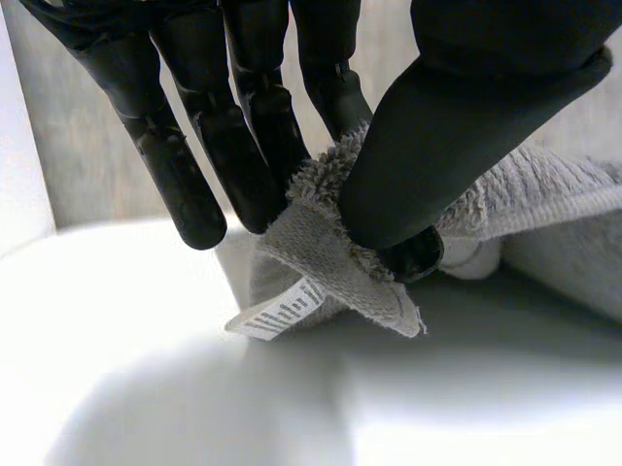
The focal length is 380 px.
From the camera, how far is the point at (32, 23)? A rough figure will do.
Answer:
Maybe 0.49 meters.
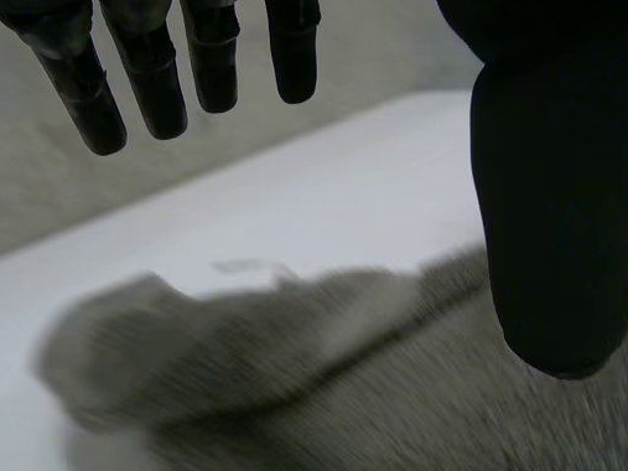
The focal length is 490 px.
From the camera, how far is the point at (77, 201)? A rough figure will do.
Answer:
Maybe 0.58 meters.
